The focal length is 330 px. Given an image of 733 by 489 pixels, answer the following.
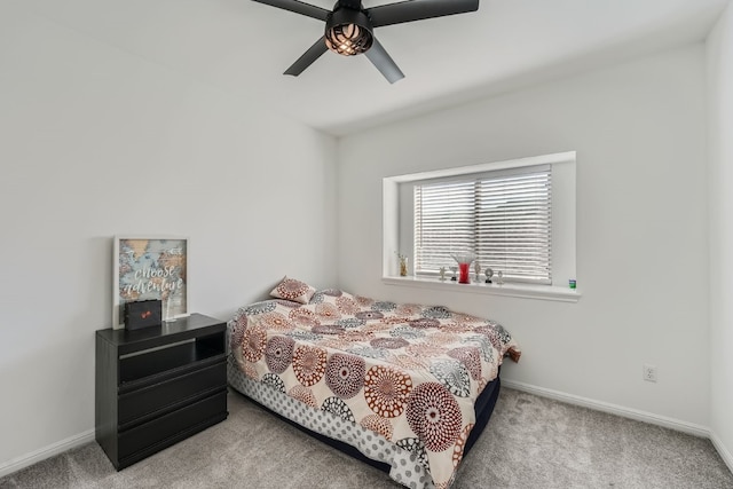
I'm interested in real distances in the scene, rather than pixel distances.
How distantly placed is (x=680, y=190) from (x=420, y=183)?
83.3 inches

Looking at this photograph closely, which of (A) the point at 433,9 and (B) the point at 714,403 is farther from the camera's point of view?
(B) the point at 714,403

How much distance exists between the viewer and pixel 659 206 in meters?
2.22

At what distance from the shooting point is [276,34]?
2051 millimetres

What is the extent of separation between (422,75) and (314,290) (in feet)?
7.08

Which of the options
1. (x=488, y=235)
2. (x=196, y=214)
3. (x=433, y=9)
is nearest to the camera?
(x=433, y=9)

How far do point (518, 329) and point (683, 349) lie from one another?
1.01 metres

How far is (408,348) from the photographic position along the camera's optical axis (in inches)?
84.9

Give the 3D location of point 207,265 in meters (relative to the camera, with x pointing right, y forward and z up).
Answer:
(-1.31, 2.70, -0.17)

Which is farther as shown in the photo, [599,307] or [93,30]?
[599,307]

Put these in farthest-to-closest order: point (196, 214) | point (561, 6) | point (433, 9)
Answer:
point (196, 214), point (561, 6), point (433, 9)

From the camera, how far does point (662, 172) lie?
221 centimetres

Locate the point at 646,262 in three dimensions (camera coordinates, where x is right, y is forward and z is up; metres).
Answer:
(1.95, 2.26, -0.13)

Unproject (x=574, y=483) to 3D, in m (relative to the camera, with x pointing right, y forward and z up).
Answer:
(1.08, 1.69, -1.24)

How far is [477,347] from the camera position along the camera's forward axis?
2184 millimetres

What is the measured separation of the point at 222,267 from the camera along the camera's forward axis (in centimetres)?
281

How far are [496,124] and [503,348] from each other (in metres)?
1.91

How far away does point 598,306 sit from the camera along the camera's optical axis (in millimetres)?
2434

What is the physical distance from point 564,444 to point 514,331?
908 mm

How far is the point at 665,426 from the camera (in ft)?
7.18

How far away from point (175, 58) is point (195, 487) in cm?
269

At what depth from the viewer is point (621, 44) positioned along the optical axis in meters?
2.13

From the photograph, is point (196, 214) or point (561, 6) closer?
point (561, 6)
